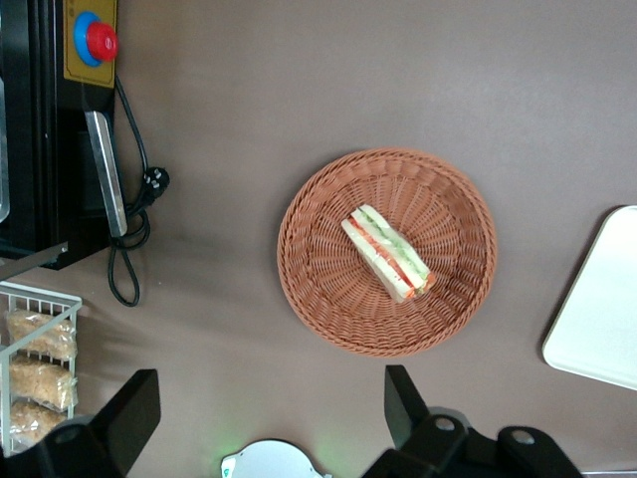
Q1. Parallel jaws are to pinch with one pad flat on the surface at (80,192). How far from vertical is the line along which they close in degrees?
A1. 86 deg

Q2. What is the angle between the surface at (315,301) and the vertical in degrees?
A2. 34 deg

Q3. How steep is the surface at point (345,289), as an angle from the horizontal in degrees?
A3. 2 deg

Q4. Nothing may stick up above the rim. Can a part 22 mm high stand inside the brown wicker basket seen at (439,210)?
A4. yep

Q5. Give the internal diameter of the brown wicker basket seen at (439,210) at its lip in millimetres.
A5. 275 mm

